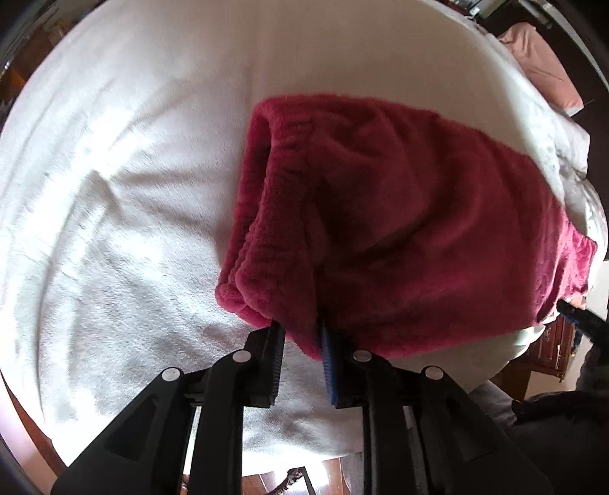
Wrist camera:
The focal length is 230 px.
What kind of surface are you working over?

I'm working over what looks like a bed covered with a white sheet.

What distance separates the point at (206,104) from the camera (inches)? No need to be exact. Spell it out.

Seven inches.

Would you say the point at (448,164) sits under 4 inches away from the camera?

No.

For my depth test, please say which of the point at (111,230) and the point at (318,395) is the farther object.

The point at (318,395).

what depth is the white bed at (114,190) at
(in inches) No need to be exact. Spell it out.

Seven inches.

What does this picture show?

It shows my black gripper fingers at the edge of a folded, deep pink plush cloth on a white sheet.

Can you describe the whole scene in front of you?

A deep pink, plush piece of fabric lies folded over on a wide white sheet, with the two black fingers of my gripper at its near edge. A pink pillow or cushion is at the top right, and part of a wooden floor shows at the bottom. Another black gripper-like device is partly visible at the right edge.

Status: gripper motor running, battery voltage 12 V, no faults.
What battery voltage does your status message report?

The reported battery voltage is 12 V.

